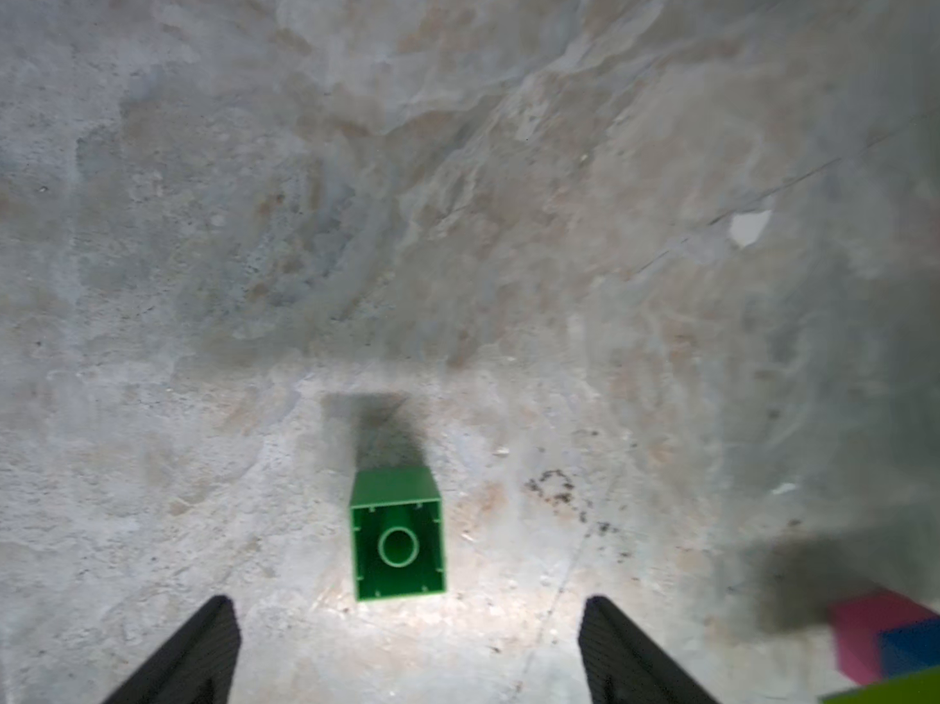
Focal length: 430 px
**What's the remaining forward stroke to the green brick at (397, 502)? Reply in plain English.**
Approx. 4.9 centimetres.

